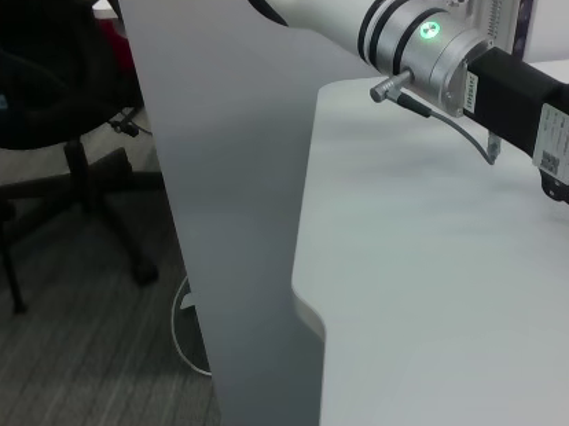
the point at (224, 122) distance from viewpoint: 94.4 cm
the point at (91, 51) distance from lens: 176.9 cm
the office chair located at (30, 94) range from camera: 181.0 cm
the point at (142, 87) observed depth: 94.1 cm
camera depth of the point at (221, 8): 87.3 cm
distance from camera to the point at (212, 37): 89.2 cm
